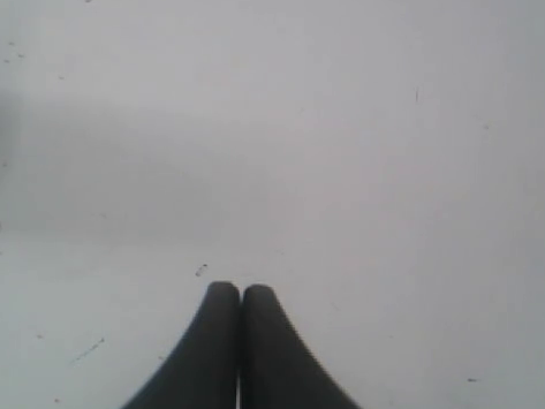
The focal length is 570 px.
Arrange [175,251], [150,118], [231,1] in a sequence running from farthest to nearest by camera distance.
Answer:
[231,1]
[150,118]
[175,251]

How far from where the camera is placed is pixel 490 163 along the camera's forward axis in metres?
0.344

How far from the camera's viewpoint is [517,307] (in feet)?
1.025

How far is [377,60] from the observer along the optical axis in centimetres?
36.5

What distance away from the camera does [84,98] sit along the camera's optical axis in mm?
333

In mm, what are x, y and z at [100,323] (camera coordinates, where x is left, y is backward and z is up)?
(87, -286, -60)

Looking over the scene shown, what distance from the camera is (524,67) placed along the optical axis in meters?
0.374

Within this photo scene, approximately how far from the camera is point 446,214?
0.329m

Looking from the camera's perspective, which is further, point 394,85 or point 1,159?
point 394,85

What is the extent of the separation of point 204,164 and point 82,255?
8.4 cm

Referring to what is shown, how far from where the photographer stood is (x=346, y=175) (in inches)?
13.07

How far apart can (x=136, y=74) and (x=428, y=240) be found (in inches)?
7.79

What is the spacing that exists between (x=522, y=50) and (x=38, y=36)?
30.9 cm

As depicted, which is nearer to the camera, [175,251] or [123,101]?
[175,251]

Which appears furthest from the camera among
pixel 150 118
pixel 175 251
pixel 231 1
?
pixel 231 1

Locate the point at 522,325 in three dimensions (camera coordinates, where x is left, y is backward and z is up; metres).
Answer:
(-0.131, -0.309, -0.064)

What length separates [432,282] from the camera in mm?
313

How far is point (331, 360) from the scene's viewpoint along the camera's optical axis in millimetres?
292

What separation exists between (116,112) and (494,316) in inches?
9.43

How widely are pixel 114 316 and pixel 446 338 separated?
0.563 feet

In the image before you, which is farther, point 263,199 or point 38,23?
point 38,23

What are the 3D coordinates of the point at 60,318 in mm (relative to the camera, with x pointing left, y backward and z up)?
(107, -284, -58)
